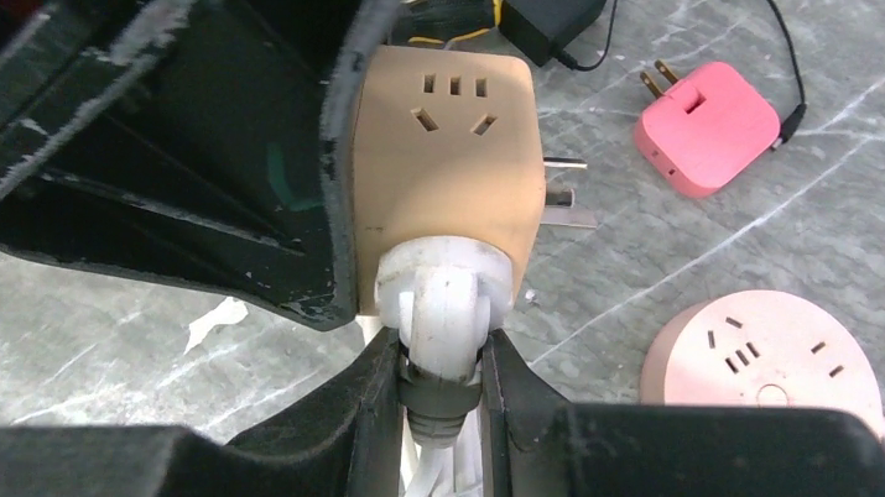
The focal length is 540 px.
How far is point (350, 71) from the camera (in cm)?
6.5
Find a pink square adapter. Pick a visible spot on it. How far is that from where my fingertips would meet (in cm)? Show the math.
Where the fingertips would meet: pixel (448, 337), depth ≈ 14.9 cm
Pink square adapter: pixel (708, 124), depth ≈ 27.7 cm
Forward = object depth − fingertip depth = 27.7 − 14.9 = 12.8 cm
Right of the fingertips ≈ 13.0 cm
Down from the fingertips ≈ -9.4 cm
Total distance = √(forward² + right² + down²) = √(12.8² + 13.0² + (-9.4)²) = 20.5 cm
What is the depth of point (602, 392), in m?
0.261
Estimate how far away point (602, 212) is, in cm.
28.0
